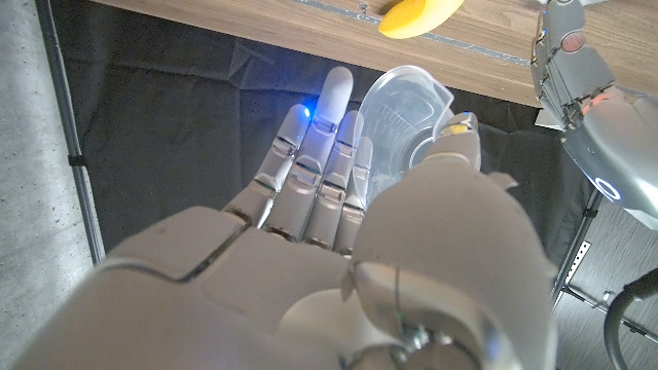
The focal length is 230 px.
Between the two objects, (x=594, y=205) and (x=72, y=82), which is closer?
(x=72, y=82)

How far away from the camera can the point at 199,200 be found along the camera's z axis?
24.64 inches

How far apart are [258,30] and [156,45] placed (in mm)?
255

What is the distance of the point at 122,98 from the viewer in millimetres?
530

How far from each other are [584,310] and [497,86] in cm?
161.9

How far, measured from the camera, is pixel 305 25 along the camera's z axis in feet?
1.25

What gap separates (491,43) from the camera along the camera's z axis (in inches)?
12.97

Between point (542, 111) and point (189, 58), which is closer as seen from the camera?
point (189, 58)

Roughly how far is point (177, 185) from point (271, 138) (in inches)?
10.93

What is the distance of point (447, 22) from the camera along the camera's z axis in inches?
11.51

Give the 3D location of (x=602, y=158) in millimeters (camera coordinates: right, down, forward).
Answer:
(199, -23, 169)

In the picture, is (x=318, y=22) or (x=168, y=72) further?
(x=168, y=72)

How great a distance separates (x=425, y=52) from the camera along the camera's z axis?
40.9cm

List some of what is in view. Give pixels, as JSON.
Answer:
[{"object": "cup", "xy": [406, 107]}]

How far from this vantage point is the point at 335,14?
1.068ft

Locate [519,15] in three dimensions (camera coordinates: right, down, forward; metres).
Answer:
(0.207, -0.182, 0.253)

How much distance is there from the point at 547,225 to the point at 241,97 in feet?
3.34

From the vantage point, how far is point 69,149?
1.781 ft
